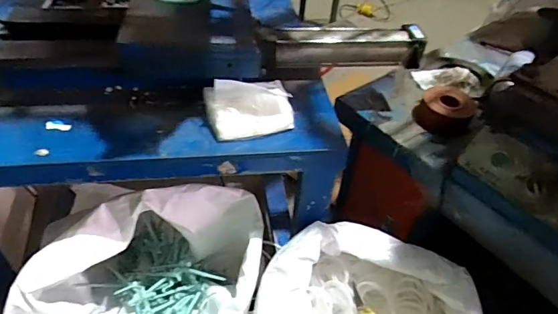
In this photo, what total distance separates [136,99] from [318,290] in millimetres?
445

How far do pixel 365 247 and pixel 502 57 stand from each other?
0.613 meters

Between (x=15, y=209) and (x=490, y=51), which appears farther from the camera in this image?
(x=15, y=209)

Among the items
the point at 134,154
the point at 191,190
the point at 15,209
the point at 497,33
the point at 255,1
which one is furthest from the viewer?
the point at 15,209

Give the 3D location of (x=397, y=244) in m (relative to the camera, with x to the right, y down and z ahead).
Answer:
(0.208, 0.153, 0.728)

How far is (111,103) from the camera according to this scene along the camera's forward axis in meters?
0.653

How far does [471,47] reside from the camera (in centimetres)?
102.9

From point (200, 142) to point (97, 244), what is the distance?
10.07 inches

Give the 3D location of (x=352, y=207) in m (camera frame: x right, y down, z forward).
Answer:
(0.200, 0.138, 1.135)

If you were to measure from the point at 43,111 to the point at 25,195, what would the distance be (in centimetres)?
81.1

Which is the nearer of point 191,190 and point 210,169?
point 210,169

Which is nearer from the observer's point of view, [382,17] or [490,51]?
[490,51]

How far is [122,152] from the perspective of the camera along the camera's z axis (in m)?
0.590

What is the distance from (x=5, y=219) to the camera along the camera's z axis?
3.877 feet

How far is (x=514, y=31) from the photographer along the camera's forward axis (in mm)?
1074

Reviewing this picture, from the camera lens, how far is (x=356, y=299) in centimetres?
75.4

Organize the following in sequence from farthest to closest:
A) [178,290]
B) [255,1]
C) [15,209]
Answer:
[15,209] > [255,1] > [178,290]

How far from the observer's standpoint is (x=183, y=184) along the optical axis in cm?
71.3

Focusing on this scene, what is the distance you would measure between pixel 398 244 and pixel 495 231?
0.509 ft

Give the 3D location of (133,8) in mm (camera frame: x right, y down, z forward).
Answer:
(-231, -236, 659)

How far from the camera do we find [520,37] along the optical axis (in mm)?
1060

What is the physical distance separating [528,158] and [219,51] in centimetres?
48.9

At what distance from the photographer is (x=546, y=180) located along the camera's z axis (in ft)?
1.994
